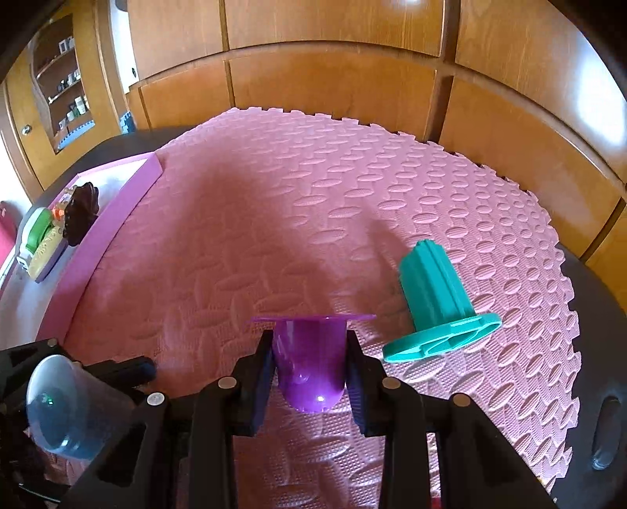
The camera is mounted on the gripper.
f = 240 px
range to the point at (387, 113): 29.1 cm
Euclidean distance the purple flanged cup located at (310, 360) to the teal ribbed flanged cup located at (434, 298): 6.7 cm
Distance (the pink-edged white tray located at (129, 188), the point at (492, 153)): 46.1 cm
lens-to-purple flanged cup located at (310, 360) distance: 8.8 cm
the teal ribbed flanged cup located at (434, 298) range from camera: 10.6 cm
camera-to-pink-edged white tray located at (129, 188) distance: 17.9 cm
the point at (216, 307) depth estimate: 13.8 cm
